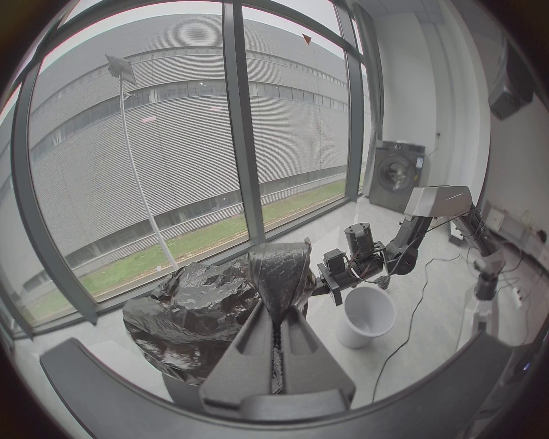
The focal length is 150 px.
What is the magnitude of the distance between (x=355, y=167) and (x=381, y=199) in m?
0.50

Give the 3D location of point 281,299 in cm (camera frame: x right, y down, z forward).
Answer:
(0.3, 4.0, 6.9)

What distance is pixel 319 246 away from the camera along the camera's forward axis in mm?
1150

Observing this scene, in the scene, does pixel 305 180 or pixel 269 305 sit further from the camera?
pixel 305 180

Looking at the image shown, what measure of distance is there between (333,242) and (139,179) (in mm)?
1393

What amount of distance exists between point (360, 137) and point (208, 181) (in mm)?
1602

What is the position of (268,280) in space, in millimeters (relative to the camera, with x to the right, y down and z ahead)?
(-3, 30, 71)

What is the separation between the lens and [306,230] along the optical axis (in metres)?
1.36

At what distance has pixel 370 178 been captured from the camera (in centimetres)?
161.4

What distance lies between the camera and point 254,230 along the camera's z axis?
3.603ft

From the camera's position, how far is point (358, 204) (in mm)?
1810

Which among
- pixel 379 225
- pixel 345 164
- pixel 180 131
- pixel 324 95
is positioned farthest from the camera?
pixel 345 164

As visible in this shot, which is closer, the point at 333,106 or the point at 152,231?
the point at 152,231

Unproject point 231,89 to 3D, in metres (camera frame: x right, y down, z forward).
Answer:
(-0.248, -0.757, 0.667)

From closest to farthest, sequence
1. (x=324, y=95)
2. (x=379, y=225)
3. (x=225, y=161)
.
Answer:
(x=225, y=161), (x=324, y=95), (x=379, y=225)

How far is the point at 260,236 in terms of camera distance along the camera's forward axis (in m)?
1.12

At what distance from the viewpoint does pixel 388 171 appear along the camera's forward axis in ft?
4.60

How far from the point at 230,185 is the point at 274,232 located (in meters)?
0.56

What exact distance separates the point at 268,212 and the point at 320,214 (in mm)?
662

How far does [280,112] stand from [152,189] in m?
0.96

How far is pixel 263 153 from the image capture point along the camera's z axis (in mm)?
974

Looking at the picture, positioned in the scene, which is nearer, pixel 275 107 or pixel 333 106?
pixel 275 107

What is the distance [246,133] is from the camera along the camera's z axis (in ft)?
2.58
